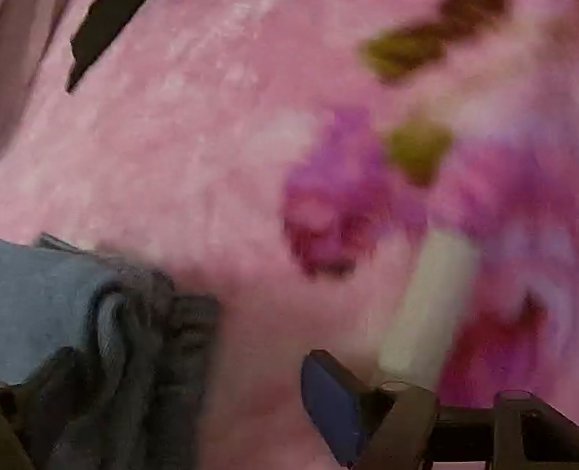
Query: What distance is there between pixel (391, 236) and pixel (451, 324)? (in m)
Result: 0.045 m.
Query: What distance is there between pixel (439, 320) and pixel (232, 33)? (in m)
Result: 0.234 m.
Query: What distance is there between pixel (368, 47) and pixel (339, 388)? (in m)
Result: 0.147 m.
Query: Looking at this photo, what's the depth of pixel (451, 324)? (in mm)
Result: 136 mm.
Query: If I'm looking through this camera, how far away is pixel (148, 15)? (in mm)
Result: 455 mm.
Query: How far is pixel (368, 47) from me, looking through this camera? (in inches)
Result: 8.1 in.
